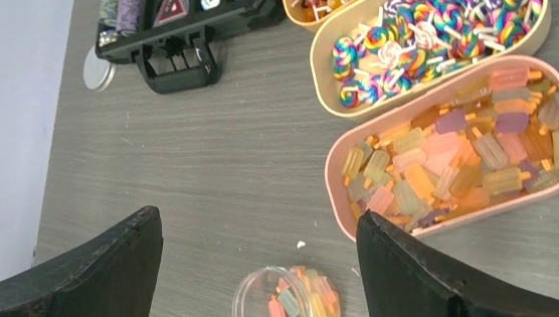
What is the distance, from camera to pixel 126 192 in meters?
0.638

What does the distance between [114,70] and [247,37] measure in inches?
11.43

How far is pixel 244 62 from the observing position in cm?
52.7

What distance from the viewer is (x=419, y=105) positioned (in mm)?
355

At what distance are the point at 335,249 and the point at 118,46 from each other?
16.36 inches

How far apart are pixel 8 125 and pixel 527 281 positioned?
0.873 metres

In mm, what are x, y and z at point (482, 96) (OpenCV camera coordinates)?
(154, -48, 335)

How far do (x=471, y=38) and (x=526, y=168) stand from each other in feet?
0.342

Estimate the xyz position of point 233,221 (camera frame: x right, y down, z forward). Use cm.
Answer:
(-5.3, 7.3, 50.2)

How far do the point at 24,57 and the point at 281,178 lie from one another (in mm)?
655

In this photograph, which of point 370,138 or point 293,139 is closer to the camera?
point 370,138

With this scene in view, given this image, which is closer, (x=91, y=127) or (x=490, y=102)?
(x=490, y=102)

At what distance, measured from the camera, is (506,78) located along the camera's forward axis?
1.046 ft

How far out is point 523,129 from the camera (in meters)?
0.311

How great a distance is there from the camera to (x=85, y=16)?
2.589 ft

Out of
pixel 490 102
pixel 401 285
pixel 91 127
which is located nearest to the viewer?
pixel 401 285

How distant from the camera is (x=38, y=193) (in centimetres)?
86.8

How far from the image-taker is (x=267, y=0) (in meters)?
0.458

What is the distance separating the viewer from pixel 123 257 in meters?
0.107

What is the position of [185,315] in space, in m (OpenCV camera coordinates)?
(-0.116, 0.193, 0.528)

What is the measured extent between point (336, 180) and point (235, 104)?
0.191 meters

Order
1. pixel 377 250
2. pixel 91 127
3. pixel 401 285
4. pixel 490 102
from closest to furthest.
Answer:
1. pixel 401 285
2. pixel 377 250
3. pixel 490 102
4. pixel 91 127

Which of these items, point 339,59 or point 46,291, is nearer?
point 46,291
